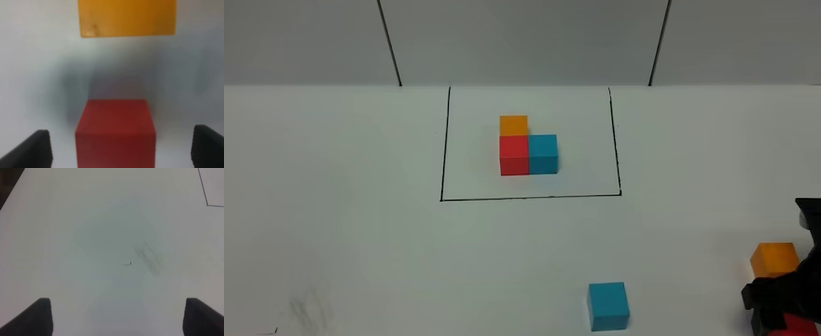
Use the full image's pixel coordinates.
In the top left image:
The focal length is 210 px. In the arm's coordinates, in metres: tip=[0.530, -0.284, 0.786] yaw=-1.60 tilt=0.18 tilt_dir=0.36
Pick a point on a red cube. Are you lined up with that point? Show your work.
Red cube: pixel (115, 133)
Going straight down, the gripper lands at: (117, 137)
Gap right in the image ≈ 0.000 m
Gap up in the image ≈ 0.013 m
Image right, in the arm's axes = (cos(yaw), sin(yaw)) = (cos(-1.60), sin(-1.60)) = (-0.029, -1.000)
Image up, in the arm's axes = (-sin(yaw), cos(yaw)) = (1.000, -0.029)
Move = gap right · image right + gap up · image up = 0.000 · (-0.029, -1.000) + 0.013 · (1.000, -0.029) = (0.013, 0.000) m
Goal = tip + move = (0.530, -0.284) + (0.013, 0.000) = (0.543, -0.284) m
Distance to move = √(0.013² + 0.000²) = 0.013 m
Lined up (within 0.02 m)? 0.013 < 0.02, so yes
